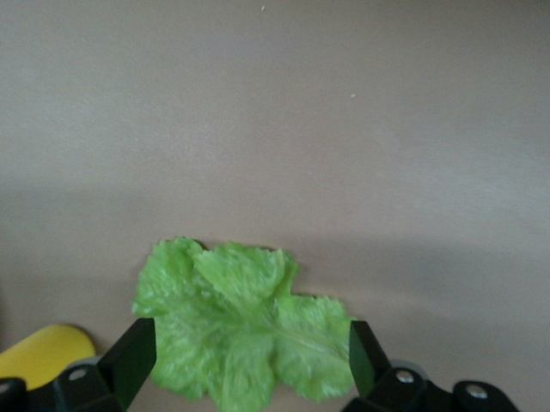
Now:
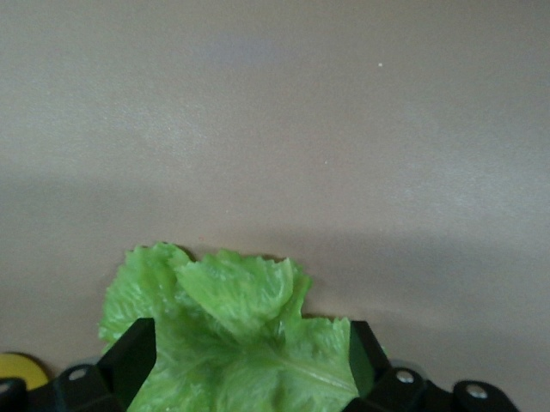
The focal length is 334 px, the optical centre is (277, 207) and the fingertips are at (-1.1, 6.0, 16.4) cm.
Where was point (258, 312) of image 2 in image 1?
[257, 290]
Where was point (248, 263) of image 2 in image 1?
[249, 251]
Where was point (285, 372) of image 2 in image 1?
[279, 339]
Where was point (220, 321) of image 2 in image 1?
[228, 297]
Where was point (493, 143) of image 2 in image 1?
[444, 157]
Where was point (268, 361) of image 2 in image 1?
[265, 330]
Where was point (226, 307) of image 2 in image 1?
[232, 286]
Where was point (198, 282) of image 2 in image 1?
[211, 266]
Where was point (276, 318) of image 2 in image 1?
[271, 295]
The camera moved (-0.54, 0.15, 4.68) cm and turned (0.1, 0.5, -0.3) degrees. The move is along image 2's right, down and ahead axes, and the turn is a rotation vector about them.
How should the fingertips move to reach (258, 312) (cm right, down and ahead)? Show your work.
In image 1: (257, 290)
Lens distortion: small
Corrected for the turn = (257, 290) rotated by (-0.1, -0.5, 0.3) degrees = (254, 291)
Shift in y = 291 - 312 = -21 px
Pixels from centre = 291 - 207 = 84 px
Depth = (focal length · move down - pixels from centre · move ahead) / shift = (334 · 0.15 - 84 · 4.68) / (-21) = (50.1 - 393.12) / (-21) = -343.02 / (-21) = 16.3 cm
Right of the camera = (x - centre x) · depth / focal length = (258 - 277) · 16.3 / 334 = -0.9 cm
Down from the camera = (y - centre y) · depth / focal length = (312 - 207) · 16.3 / 334 = 5.1 cm
Offset = (right, down, depth) - fingertips = (-0.9, 5.1, 16.3) - (-1.1, 6.0, 16.4) = (0.2, -0.9, -0.1) cm
Between the fingers? yes
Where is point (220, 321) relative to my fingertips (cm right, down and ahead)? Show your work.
In image 1: (228, 297)
Lens distortion: small
Corrected for the turn = (228, 297) rotated by (-0.1, -0.5, 0.3) degrees = (225, 297)
Shift in y = 297 - 321 = -24 px
Pixels from centre = 297 - 207 = 90 px
Depth = (focal length · move down - pixels from centre · move ahead) / shift = (334 · 0.15 - 90 · 4.68) / (-24) = (50.1 - 421.2) / (-24) = -371.1 / (-24) = 15.5 cm
Right of the camera = (x - centre x) · depth / focal length = (220 - 277) · 15.5 / 334 = -2.6 cm
Down from the camera = (y - centre y) · depth / focal length = (321 - 207) · 15.5 / 334 = 5.3 cm
Offset = (right, down, depth) - fingertips = (-2.6, 5.3, 15.5) - (-1.1, 6.0, 16.4) = (-1.5, -0.7, -0.9) cm
Between the fingers? yes
